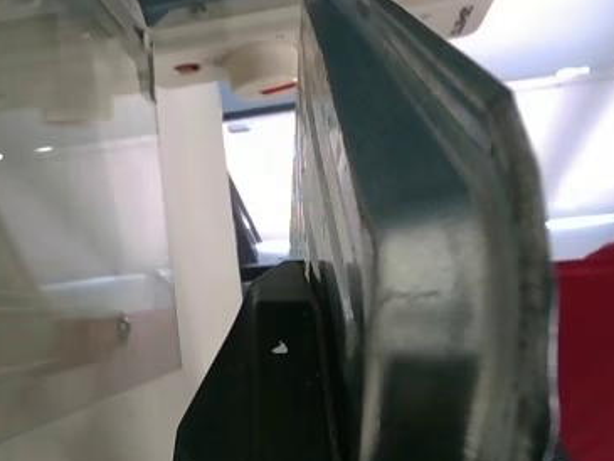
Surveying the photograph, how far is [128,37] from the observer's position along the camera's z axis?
29.1 cm

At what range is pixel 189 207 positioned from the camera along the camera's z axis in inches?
20.13

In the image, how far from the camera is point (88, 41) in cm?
32.1

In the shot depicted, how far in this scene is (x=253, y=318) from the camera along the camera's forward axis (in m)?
0.075

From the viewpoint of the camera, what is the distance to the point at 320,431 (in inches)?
2.45

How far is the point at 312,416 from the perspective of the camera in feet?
0.208

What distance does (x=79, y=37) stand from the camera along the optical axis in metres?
0.310
